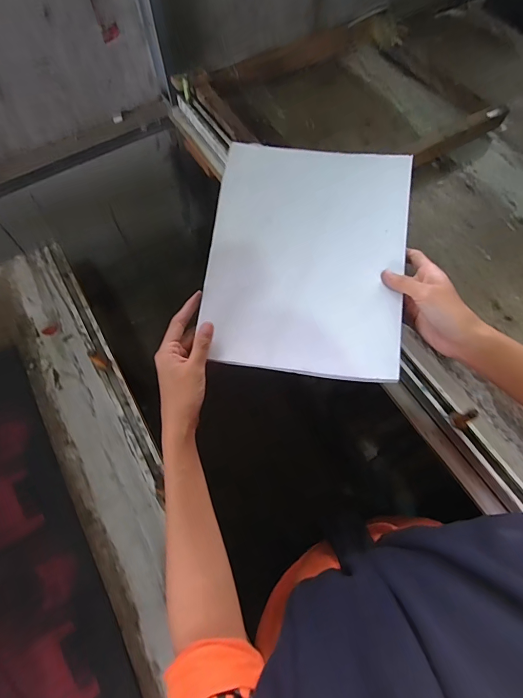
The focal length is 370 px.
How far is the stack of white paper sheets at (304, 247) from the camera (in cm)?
41.2
